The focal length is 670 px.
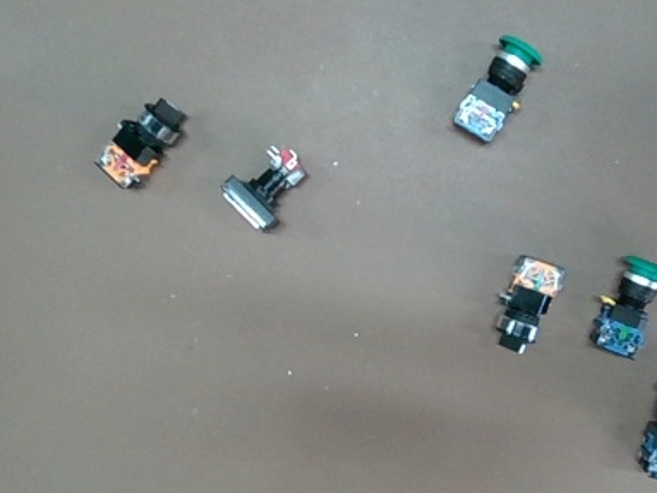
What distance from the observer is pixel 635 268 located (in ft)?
1.70

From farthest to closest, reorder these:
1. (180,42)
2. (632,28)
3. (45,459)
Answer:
(45,459) → (180,42) → (632,28)

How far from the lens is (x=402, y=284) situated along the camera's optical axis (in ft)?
1.84

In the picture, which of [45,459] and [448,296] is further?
[45,459]

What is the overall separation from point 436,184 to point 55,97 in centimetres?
33.3

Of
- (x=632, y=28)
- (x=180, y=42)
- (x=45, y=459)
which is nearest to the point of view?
(x=632, y=28)

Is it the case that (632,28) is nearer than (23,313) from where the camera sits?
Yes

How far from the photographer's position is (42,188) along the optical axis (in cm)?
59.4

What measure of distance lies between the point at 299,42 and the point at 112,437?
38.4cm

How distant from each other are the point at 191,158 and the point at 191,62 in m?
0.08

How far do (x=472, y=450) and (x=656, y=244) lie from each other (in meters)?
0.23

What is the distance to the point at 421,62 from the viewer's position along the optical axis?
54.7cm

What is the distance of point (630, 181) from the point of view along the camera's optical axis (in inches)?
20.97

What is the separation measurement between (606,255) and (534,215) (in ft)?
0.23

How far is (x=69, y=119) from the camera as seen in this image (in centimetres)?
58.7

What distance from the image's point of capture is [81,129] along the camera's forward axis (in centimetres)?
58.6

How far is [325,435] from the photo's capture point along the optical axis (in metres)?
0.58

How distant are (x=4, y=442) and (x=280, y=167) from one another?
1.195 ft

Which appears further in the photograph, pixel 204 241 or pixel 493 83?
pixel 204 241

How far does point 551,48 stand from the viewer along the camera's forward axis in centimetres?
53.4

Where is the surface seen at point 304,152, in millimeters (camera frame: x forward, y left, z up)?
(564, 19, 78)

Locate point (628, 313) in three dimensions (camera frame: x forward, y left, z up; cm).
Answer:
(51.8, -24.2, -5.4)

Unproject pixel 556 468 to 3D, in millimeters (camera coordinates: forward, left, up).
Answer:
(556, -199, -192)
